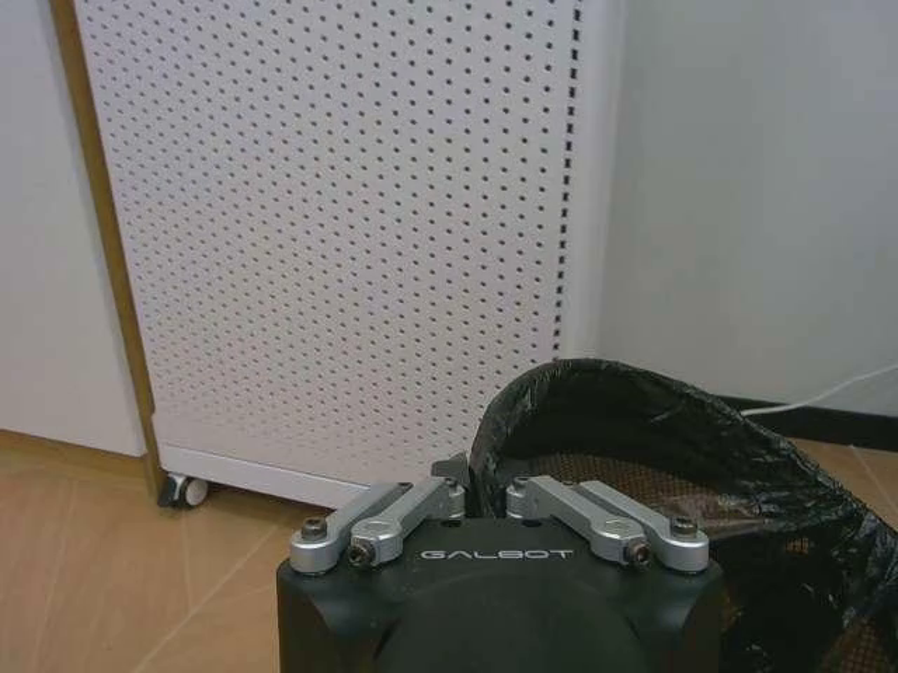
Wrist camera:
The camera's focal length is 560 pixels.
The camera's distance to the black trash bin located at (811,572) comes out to 26.1 centimeters.
